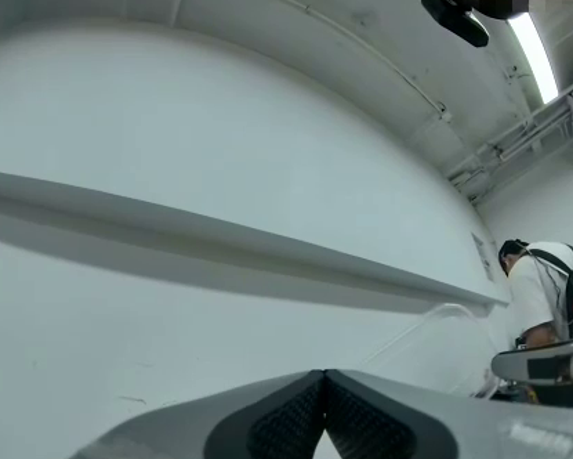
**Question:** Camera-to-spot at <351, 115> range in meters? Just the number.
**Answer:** 1.532

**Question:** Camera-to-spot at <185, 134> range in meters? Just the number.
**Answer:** 0.700

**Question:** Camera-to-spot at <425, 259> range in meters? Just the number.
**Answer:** 0.972

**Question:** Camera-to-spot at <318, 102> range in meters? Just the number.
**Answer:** 1.355

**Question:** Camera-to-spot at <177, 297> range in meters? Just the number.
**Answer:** 0.572

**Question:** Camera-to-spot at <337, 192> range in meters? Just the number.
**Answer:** 0.893

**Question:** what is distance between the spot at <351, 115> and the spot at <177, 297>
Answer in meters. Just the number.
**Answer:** 1.677

